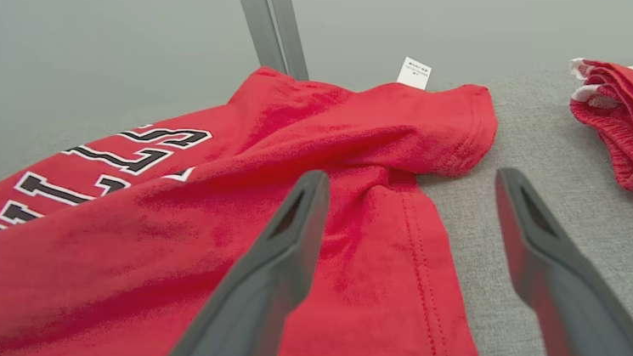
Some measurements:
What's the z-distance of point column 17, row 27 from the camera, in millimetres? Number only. 737
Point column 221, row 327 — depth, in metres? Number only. 0.071
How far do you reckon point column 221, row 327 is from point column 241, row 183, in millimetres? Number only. 154
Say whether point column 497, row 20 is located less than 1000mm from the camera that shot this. yes
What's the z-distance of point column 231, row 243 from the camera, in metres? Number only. 0.216
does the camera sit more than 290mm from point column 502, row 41 yes
